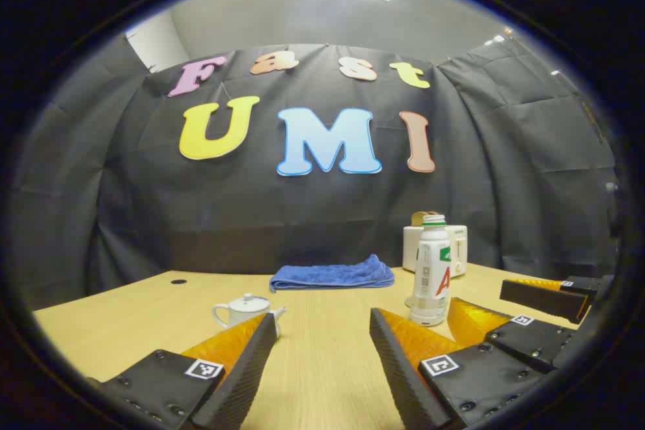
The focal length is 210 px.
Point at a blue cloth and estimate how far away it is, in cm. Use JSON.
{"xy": [369, 274], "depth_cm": 58.4}
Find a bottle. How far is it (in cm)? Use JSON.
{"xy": [429, 300], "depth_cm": 27.6}
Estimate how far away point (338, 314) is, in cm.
39.0
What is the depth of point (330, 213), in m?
0.728
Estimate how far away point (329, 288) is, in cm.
56.2
